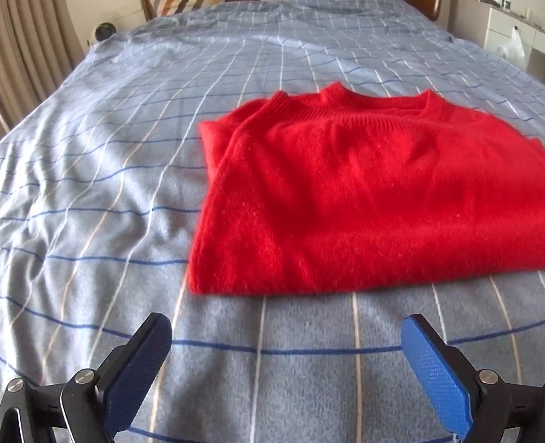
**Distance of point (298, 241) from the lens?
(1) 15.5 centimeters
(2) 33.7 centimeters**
(1) 15.5 centimeters

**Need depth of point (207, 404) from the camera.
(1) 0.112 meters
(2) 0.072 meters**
(1) 0.112 meters

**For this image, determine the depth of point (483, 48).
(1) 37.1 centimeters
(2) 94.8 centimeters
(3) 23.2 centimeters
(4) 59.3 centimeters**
(4) 59.3 centimeters

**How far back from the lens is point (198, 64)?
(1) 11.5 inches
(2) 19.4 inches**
(2) 19.4 inches

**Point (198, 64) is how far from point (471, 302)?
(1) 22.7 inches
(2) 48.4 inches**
(1) 22.7 inches

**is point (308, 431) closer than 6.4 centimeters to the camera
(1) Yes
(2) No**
(2) No

